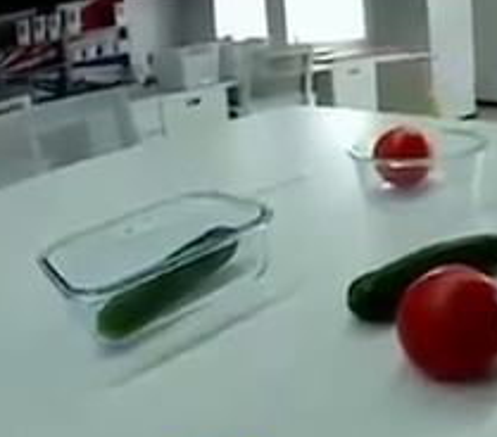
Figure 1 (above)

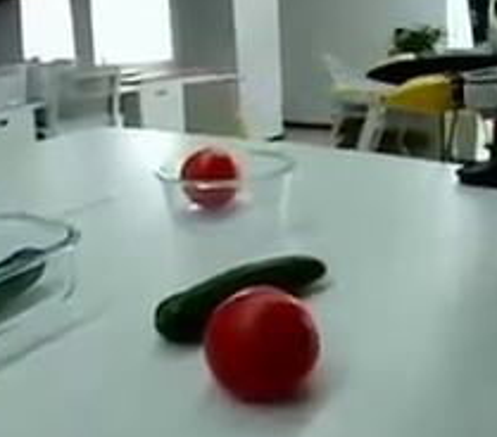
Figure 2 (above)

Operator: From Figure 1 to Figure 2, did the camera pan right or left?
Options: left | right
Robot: right
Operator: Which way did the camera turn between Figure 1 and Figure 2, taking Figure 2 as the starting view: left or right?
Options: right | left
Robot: left
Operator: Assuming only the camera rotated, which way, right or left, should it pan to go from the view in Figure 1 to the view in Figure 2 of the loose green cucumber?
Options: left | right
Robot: right
